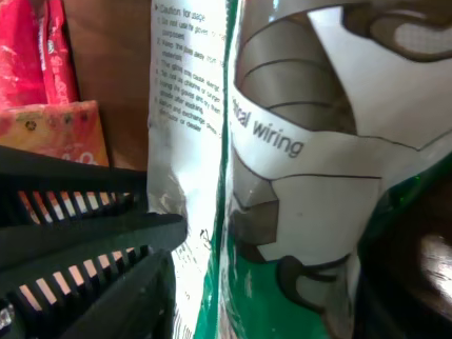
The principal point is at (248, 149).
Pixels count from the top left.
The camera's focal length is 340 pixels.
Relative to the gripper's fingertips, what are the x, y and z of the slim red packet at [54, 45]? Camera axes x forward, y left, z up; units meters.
(0.105, 0.114, 0.096)
